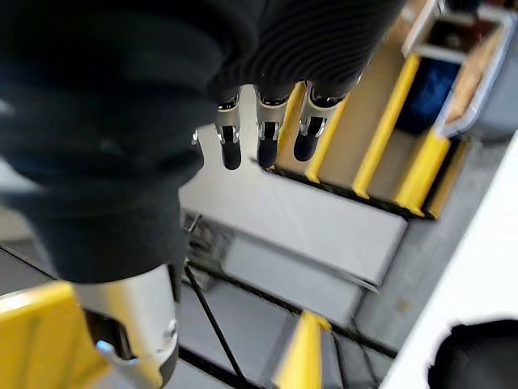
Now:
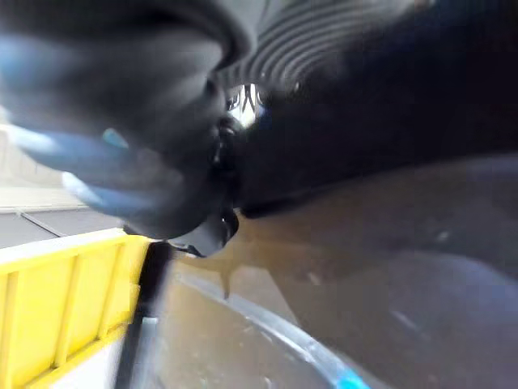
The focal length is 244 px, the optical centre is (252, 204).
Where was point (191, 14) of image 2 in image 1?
on the gripper
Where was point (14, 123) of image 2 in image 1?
out of view
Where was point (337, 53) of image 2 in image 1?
moved
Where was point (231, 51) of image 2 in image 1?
on the gripper
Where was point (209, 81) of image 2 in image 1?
on the gripper
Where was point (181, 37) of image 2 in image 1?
on the gripper
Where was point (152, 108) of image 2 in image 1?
on the gripper
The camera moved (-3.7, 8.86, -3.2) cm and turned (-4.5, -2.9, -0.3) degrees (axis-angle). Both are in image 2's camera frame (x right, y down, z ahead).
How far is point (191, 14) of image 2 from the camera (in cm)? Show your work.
Same point in image 1: it moves with the camera, so can't triangulate
Depth by eye ≈ 4.3 cm
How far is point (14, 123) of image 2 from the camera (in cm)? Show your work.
Same point in image 1: out of view, so can't triangulate
Depth by eye ≈ 6.1 cm
